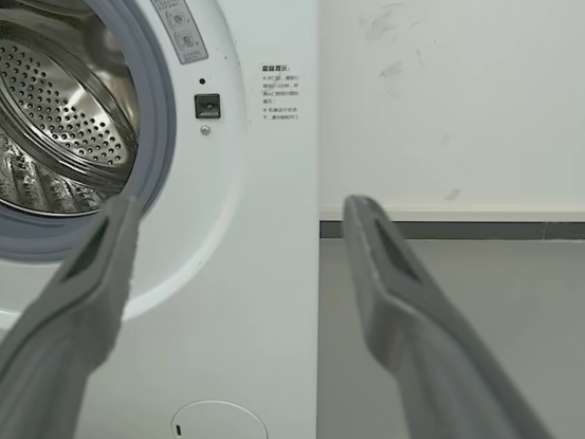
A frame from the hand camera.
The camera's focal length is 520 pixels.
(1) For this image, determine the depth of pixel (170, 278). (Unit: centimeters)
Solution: 53.5 centimeters.
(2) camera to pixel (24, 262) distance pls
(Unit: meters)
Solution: 0.536 meters.
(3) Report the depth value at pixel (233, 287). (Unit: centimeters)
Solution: 52.2 centimeters.
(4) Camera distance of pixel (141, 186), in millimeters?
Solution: 486 millimeters.
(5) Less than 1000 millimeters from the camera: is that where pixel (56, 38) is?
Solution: Yes.
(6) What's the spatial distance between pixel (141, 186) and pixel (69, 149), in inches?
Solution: 19.1 inches.
